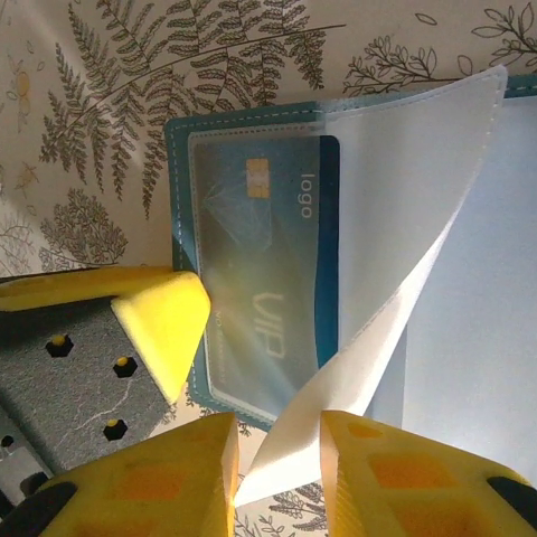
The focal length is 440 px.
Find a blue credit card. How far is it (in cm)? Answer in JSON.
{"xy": [264, 190], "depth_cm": 12.7}
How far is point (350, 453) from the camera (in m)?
0.071
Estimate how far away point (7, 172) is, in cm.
23.3
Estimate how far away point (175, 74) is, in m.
0.150
